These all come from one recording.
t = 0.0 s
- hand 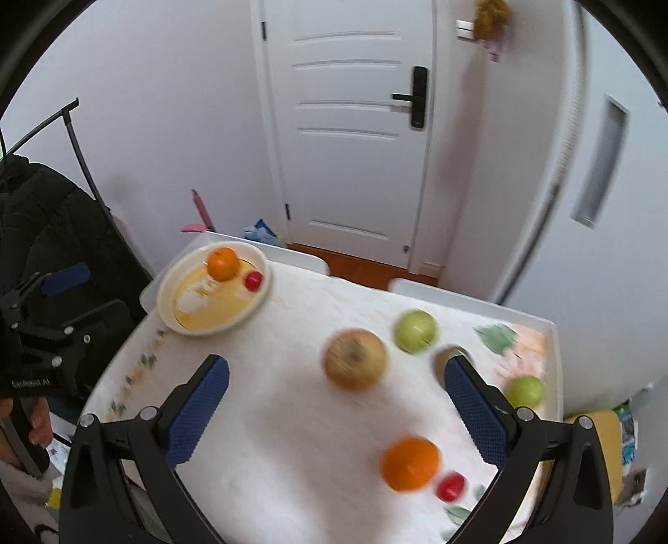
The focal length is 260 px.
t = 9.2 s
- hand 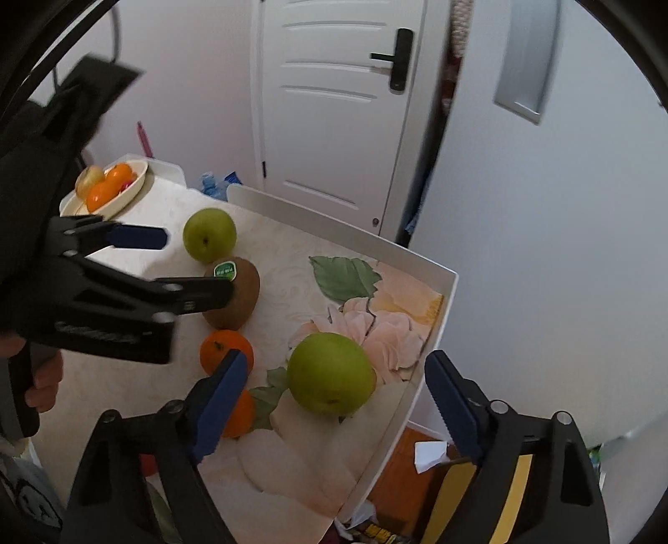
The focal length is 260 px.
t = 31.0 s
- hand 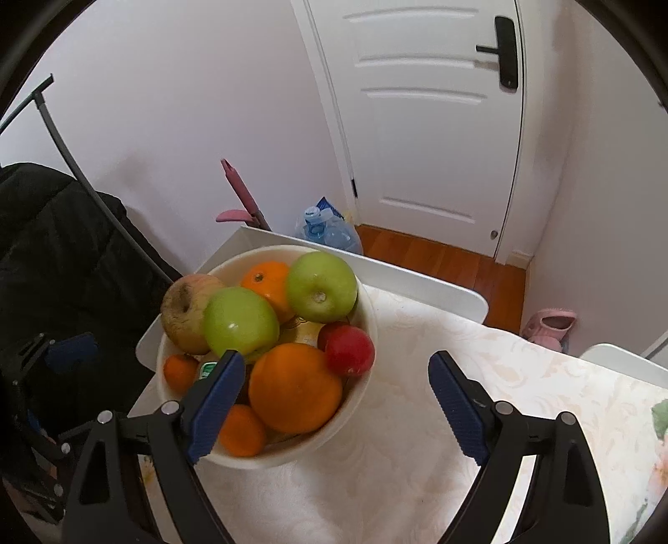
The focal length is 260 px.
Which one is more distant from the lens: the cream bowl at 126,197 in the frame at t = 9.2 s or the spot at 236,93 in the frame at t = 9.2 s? Probably the spot at 236,93 in the frame at t = 9.2 s.
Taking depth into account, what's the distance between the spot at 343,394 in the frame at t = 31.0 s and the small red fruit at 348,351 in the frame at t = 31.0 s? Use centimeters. About 3.5 cm, straight-line.
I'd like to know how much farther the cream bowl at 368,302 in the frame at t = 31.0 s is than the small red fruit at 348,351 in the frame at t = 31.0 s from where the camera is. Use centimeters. Approximately 4.3 cm.
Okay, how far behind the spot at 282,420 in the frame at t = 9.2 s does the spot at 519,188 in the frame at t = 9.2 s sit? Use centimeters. About 3.2 cm further away.
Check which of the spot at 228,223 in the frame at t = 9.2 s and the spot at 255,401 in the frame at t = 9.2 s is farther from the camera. The spot at 228,223 in the frame at t = 9.2 s is deeper.
